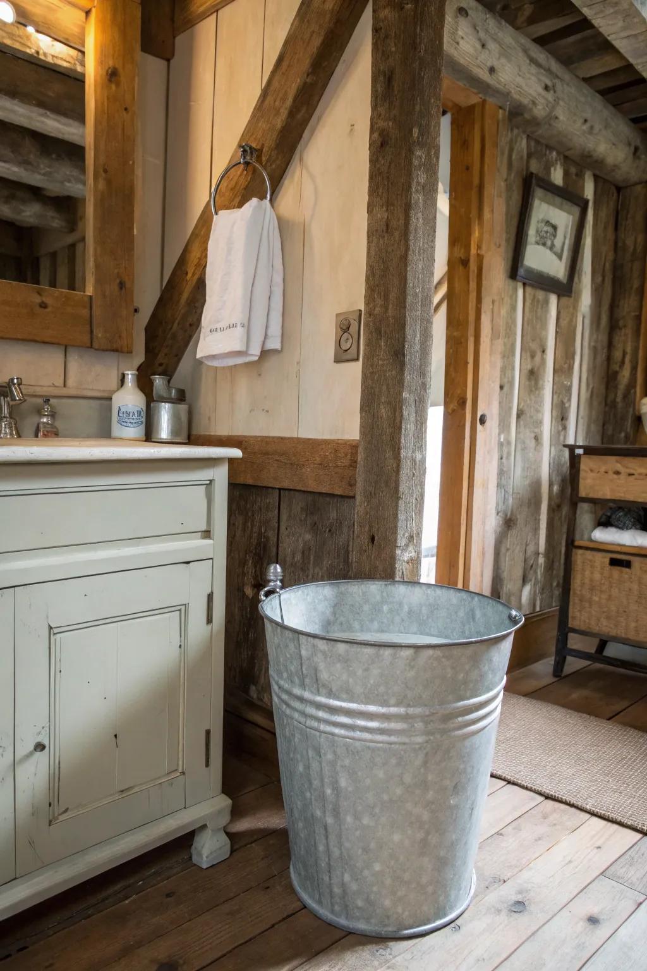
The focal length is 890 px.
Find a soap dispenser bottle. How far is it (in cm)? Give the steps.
Position in the image: (129, 409)
Edges: (128, 371), (129, 438)
Apparent span = √((129 − 128)² + (438 − 371)²) = 67 px
Physical span ≈ 14.1 cm
Distance = focal length × physical span ÷ apparent span = 890 × 14.1 ÷ 67 = 187.3 cm
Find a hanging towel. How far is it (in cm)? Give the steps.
Position in the image: (242, 286)
Edges: (234, 362), (251, 199)
Apparent span = √((251 − 234)² + (362 − 199)²) = 164 px
Physical span ≈ 32.3 cm
Distance = focal length × physical span ÷ apparent span = 890 × 32.3 ÷ 164 = 175.3 cm
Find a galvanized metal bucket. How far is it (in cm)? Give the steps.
Position in the image: (385, 744)
Edges: (385, 936), (388, 581)
Apparent span = √((388 − 385)² + (936 − 581)²) = 355 px
Physical span ≈ 53.0 cm
Distance = focal length × physical span ÷ apparent span = 890 × 53.0 ÷ 355 = 132.9 cm
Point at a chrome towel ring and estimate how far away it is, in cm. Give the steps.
Position in the image: (244, 161)
Edges: (211, 211), (257, 148)
Apparent span = √((257 − 211)² + (211 − 148)²) = 78 px
Physical span ≈ 15.2 cm
Distance = focal length × physical span ÷ apparent span = 890 × 15.2 ÷ 78 = 173.4 cm
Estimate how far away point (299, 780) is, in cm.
136.8
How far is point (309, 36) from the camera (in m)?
1.638
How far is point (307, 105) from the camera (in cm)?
168.2
